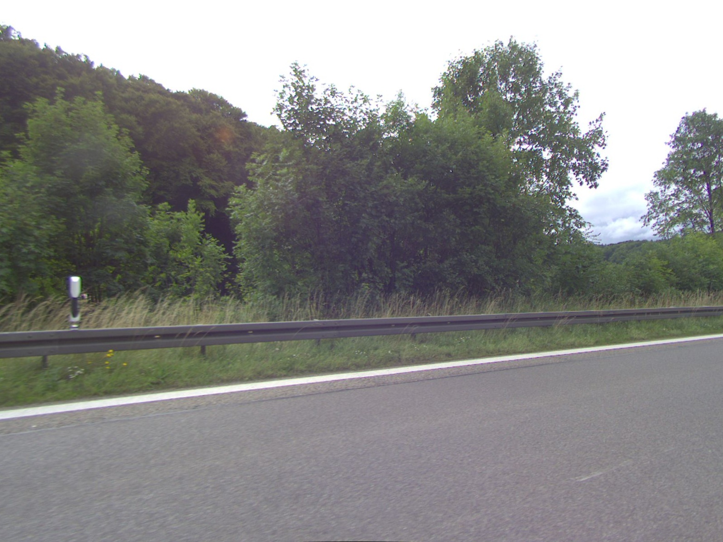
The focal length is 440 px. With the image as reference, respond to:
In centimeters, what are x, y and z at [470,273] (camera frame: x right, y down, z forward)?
(313, 8, 1279)

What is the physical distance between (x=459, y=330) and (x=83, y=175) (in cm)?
1083

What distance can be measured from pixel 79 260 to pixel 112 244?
225 cm

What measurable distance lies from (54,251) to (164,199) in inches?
199

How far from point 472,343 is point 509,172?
735 cm

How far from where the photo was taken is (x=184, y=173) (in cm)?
5693

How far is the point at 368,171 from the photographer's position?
36.0ft

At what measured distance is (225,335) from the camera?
6681mm

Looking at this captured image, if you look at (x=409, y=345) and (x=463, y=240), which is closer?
(x=409, y=345)

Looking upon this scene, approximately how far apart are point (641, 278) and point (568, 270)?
10.4ft

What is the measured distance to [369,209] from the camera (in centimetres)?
1022

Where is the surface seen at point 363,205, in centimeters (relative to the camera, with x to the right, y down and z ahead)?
(6, -147, 1033)

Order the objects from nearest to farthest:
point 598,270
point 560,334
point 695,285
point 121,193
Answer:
point 560,334 → point 121,193 → point 598,270 → point 695,285

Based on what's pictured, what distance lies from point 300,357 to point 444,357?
2.65 meters

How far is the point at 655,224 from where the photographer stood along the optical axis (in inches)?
1885

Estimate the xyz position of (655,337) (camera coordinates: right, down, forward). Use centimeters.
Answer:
(729, 158, 1107)

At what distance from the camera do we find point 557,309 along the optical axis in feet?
34.3

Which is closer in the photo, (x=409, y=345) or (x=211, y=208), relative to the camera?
(x=409, y=345)

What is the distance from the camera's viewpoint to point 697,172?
152 feet

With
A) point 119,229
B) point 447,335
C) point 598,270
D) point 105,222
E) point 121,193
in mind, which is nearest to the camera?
point 447,335

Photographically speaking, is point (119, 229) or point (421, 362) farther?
point (119, 229)

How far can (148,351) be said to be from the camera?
6.31m

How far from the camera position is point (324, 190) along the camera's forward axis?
33.6 feet
